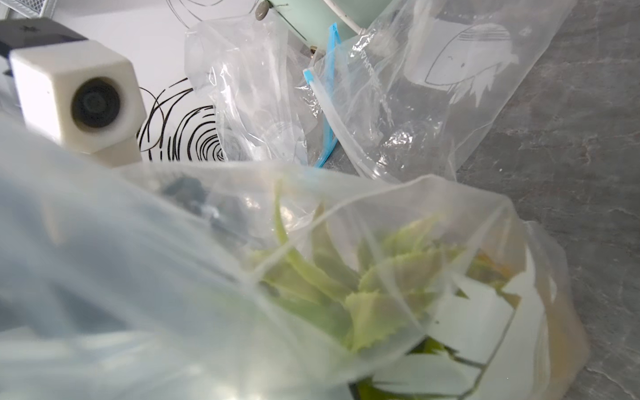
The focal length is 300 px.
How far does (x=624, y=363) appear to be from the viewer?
0.550ft

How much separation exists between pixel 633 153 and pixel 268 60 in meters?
0.402

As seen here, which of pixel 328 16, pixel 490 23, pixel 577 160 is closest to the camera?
pixel 577 160

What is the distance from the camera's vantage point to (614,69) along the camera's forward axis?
22.1cm

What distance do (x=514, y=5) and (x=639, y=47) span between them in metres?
0.122

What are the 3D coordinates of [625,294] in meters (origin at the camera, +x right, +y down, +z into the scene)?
(0.192, 0.056, 0.177)

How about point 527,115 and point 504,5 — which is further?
point 504,5

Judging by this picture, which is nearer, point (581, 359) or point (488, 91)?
point (581, 359)

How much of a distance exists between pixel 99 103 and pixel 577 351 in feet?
0.950

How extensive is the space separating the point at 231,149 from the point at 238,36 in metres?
0.145

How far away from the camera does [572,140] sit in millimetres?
225

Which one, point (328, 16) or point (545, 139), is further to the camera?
point (328, 16)

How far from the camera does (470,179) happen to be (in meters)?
0.275

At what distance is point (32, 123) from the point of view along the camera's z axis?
117 mm

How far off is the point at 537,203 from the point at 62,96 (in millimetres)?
290

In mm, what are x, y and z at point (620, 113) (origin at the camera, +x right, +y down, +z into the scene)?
(217, -57, 209)

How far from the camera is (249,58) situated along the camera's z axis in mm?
431

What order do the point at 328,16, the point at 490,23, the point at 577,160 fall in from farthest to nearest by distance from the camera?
the point at 328,16 > the point at 490,23 > the point at 577,160

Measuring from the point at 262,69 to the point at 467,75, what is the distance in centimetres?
26.8

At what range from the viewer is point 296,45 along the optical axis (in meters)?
0.450

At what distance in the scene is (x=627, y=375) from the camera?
6.49 inches

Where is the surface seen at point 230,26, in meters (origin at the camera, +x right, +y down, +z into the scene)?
(-0.120, -0.217, 0.422)

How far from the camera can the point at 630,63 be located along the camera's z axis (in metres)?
0.215
